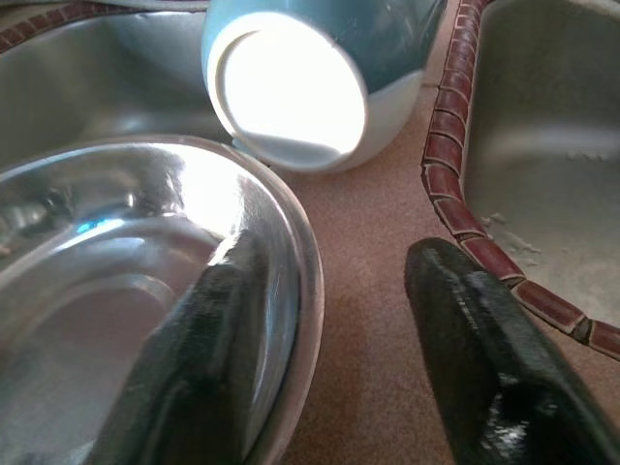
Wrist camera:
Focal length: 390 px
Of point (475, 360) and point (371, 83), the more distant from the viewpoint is point (371, 83).
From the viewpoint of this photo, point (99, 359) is 5.1 in away.
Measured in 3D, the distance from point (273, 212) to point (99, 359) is 3.0 in.
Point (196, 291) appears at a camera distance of 2.9 in.
